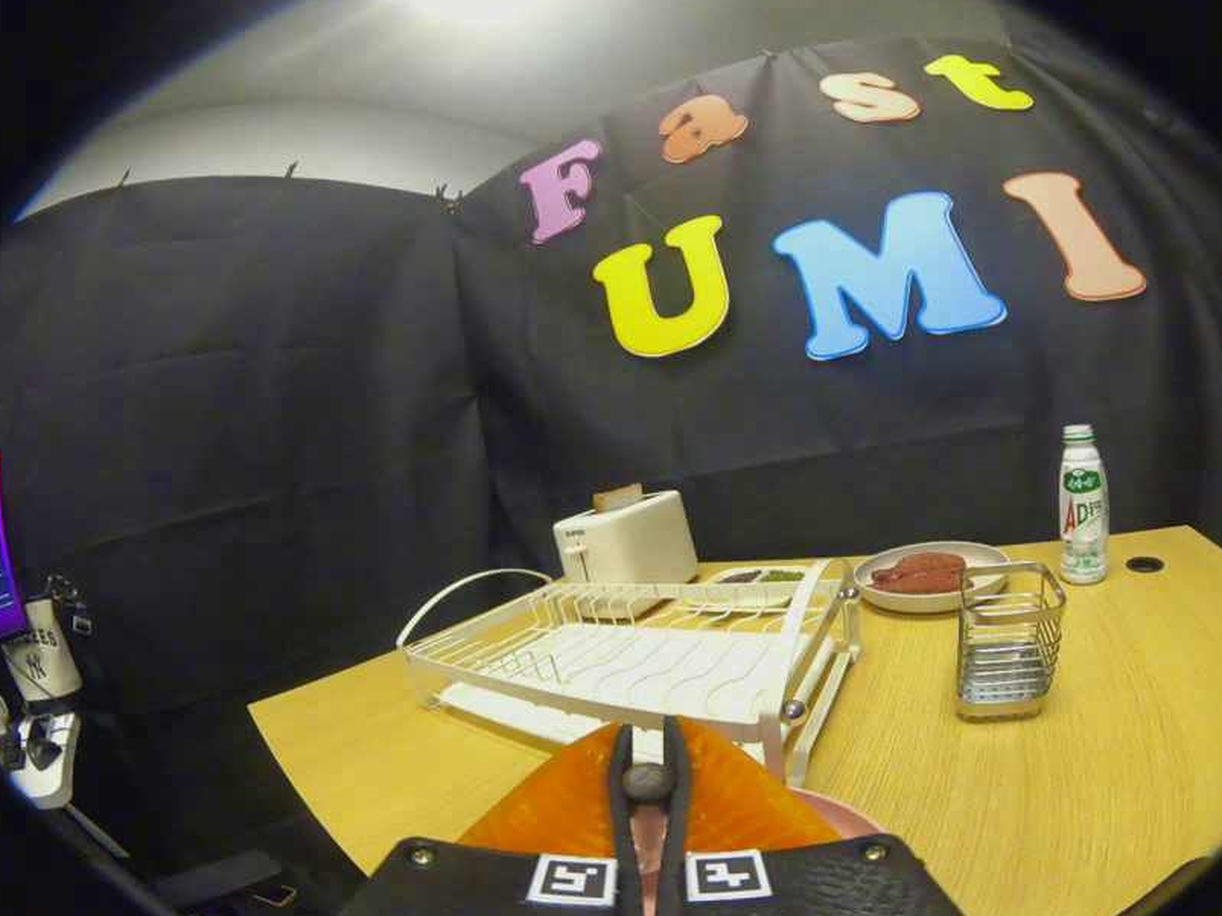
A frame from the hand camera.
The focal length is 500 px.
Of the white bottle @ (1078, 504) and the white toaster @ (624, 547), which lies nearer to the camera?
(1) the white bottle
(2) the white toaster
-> 1
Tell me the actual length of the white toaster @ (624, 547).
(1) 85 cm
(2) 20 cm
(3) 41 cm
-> 2
